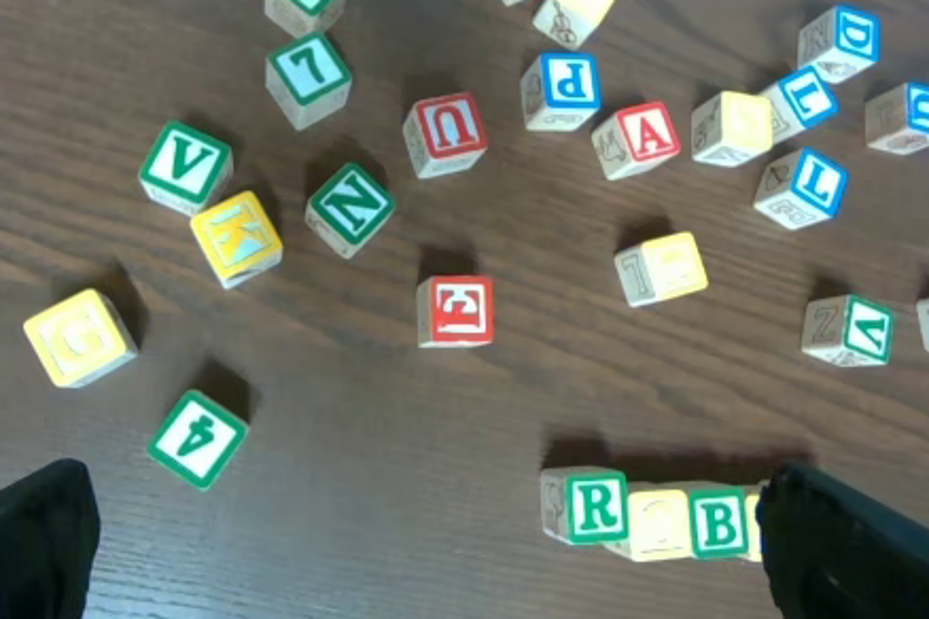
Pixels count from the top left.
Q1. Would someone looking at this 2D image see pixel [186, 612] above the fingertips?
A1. No.

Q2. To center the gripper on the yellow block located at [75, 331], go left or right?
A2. The side of the gripper that the yellow block located at [75, 331] is on is the left.

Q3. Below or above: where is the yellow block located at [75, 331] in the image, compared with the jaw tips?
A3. The yellow block located at [75, 331] appears above the jaw tips in the image.

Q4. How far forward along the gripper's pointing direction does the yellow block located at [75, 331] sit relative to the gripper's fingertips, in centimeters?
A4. In the gripper's forward direction, the gap from the tips to the yellow block located at [75, 331] measures 16.2 centimeters.

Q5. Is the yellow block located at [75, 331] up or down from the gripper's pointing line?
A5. In the gripper's own frame, the vertical direction toward the yellow block located at [75, 331] is down.

